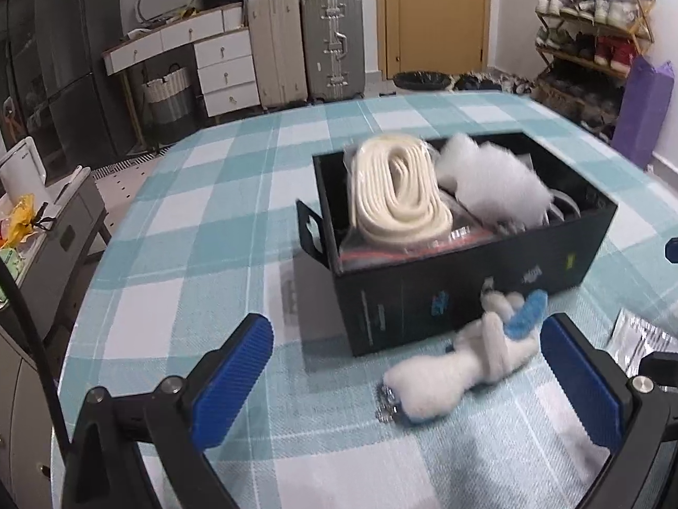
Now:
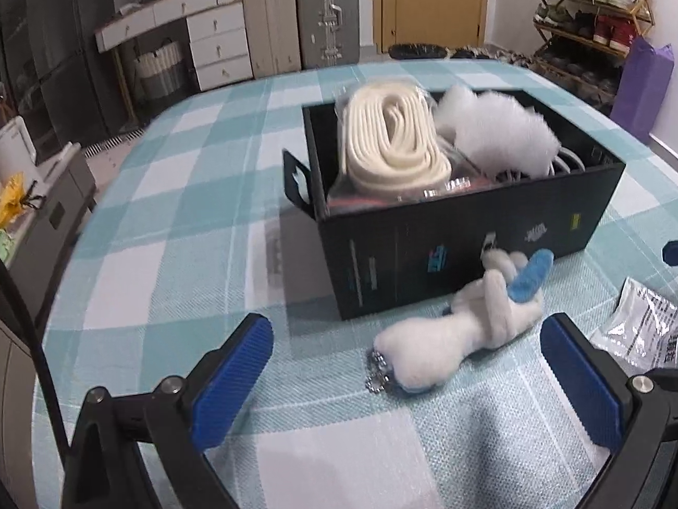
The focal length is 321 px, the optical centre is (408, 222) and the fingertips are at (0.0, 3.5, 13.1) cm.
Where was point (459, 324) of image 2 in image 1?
[461, 361]
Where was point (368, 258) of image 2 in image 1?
[377, 305]
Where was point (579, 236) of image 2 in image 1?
[575, 274]
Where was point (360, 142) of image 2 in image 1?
[368, 196]
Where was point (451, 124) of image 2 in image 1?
[453, 174]
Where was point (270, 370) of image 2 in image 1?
[287, 401]
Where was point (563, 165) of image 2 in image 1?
[557, 212]
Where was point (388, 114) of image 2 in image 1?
[394, 166]
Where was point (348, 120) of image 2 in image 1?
[356, 173]
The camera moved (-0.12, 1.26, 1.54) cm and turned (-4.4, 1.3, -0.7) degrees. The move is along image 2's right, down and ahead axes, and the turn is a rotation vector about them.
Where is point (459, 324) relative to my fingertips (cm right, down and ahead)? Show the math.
Same point in image 1: (461, 361)
Lens distortion: small
Without the rotation = (461, 361) rotated by (4.4, -1.3, 0.7) degrees = (451, 333)
Disparity in y = 333 − 324 = 9 px, too small to triangulate
Depth by eye ≈ 14.2 cm
Right of the camera ≈ 2.4 cm
Down from the camera ≈ 4.7 cm
From the fingertips = (right, down, depth) − fingertips = (2.4, 4.7, 14.2) − (0.0, 3.5, 13.1) = (2.4, 1.2, 1.1) cm
Is that point where the fingertips would close? maybe
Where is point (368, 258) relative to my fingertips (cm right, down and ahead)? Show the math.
Same point in image 1: (377, 305)
Lens distortion: too large to triangulate
Depth by eye ≈ 13.6 cm
Right of the camera = (x − centre x) × depth ÷ focal length = (368 − 408) × 13.6 ÷ 321 = -1.7 cm
Down from the camera = (y − centre y) × depth ÷ focal length = (258 − 222) × 13.6 ÷ 321 = 1.5 cm
From the fingertips = (right, down, depth) − fingertips = (-1.7, 1.5, 13.6) − (0.0, 3.5, 13.1) = (-1.7, -2.0, 0.5) cm
Is that point where the fingertips would close? maybe
